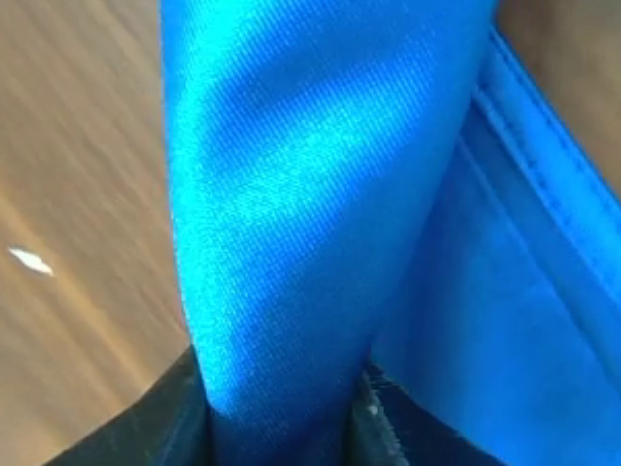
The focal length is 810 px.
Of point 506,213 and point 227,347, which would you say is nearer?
point 227,347

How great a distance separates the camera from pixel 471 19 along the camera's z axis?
105mm

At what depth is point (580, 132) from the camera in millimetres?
121

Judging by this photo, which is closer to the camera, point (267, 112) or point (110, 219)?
point (267, 112)

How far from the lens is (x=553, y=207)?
0.405 ft

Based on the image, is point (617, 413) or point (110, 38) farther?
point (110, 38)

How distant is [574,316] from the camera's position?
0.127 m

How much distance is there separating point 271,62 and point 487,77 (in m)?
0.038

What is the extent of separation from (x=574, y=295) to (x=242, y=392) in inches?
2.14

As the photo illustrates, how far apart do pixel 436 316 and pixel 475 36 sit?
0.161ft

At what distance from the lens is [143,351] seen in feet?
0.605

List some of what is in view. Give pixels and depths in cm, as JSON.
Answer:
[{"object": "cloth", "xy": [324, 120], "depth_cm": 10.3}]

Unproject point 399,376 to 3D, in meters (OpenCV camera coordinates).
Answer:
(0.015, 0.025, 0.139)

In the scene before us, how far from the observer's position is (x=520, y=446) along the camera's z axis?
5.33 inches

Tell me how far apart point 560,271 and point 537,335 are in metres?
0.011

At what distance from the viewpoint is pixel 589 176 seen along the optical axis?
0.121 meters

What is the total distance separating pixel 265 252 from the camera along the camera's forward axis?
10.5 centimetres

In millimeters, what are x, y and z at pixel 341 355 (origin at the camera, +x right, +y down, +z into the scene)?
(4, 17, 111)
